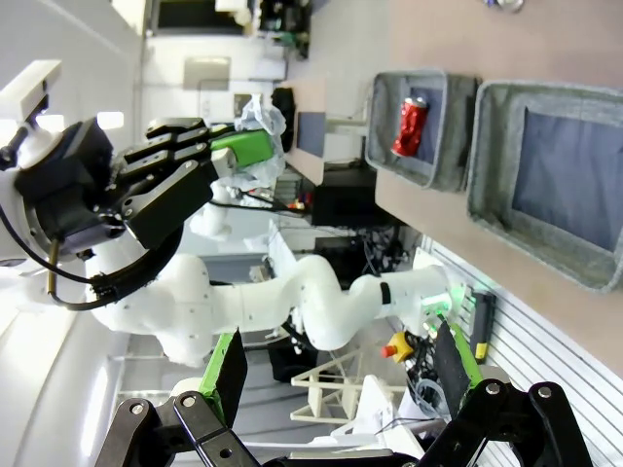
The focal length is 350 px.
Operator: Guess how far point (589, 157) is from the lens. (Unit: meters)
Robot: About 0.357 meters.
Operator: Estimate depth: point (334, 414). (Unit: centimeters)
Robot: About 285.0 centimeters.
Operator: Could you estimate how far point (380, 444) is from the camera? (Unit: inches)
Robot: About 39.5 inches.
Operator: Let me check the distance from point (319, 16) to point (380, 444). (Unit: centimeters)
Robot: About 454.7 centimeters.
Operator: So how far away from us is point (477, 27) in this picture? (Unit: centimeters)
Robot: About 52.7 centimeters.
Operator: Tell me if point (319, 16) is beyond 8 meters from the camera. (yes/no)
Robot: No.
